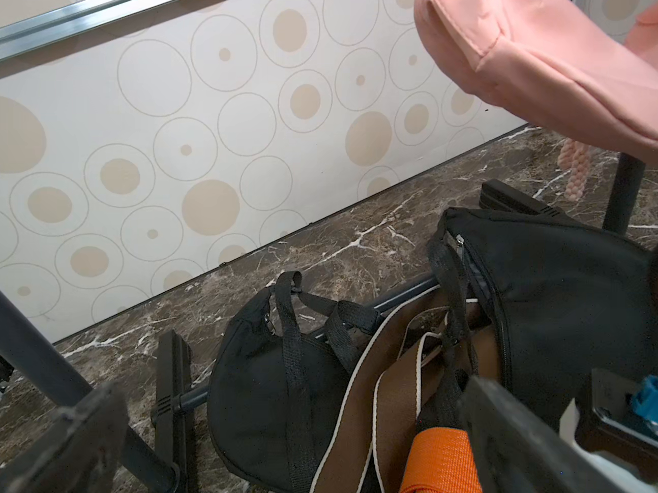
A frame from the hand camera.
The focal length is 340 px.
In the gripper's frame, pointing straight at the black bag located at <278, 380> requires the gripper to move down.
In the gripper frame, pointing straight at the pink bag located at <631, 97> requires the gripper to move up.
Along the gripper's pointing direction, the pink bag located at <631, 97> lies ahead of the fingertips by 14.1 cm.
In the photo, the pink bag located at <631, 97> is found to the right of the gripper.
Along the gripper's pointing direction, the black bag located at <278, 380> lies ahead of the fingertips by 19.8 cm.
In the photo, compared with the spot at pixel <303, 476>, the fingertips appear higher.
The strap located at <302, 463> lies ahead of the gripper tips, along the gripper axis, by 10.6 cm.
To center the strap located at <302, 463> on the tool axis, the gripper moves 0.5 cm to the right and 23.1 cm down.
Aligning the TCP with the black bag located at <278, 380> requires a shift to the left.
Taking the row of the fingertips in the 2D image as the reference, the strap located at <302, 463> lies below it.
